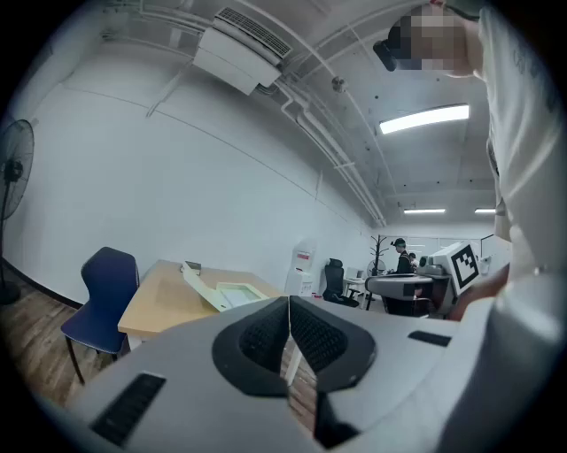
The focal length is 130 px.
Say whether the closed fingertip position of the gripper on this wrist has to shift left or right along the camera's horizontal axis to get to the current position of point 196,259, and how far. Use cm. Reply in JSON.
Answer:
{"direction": "left", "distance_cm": 89.6}

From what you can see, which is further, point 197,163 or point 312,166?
point 312,166

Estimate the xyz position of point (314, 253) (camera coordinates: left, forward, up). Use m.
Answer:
(-0.414, 1.894, -0.380)

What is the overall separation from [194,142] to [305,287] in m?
2.239

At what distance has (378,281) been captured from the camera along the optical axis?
18.7 cm

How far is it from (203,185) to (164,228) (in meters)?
0.569

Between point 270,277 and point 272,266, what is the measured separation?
0.149m

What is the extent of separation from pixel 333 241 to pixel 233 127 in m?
2.674

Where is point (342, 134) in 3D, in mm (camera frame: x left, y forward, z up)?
(-1043, 2054, 1706)

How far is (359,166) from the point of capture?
9.800ft

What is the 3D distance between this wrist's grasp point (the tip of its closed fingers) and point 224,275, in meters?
1.258

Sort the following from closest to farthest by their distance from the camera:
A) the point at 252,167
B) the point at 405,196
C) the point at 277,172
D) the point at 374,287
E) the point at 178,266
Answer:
the point at 374,287, the point at 178,266, the point at 252,167, the point at 277,172, the point at 405,196

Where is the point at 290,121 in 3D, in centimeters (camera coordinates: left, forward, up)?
(-8.1, 200.6, 188.7)

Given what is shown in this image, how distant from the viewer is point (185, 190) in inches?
43.25

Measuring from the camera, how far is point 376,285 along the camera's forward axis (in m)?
0.189

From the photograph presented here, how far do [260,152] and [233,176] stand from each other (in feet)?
1.762

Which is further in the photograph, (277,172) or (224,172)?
(277,172)

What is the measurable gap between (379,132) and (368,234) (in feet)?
11.356

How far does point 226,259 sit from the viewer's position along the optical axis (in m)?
1.370

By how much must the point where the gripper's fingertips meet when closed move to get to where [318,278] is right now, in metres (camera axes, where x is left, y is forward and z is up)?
(-0.628, 2.338, -0.932)

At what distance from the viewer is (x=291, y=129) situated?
2.026 metres

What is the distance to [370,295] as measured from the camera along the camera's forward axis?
6.574ft

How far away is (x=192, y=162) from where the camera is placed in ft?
3.675

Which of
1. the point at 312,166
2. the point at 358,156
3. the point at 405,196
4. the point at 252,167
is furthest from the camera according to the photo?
the point at 405,196

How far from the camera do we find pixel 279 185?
1.853 metres

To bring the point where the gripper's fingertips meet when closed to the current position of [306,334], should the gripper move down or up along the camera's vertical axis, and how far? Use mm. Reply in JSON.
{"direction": "down", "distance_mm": 26}

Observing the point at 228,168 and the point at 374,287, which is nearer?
the point at 374,287
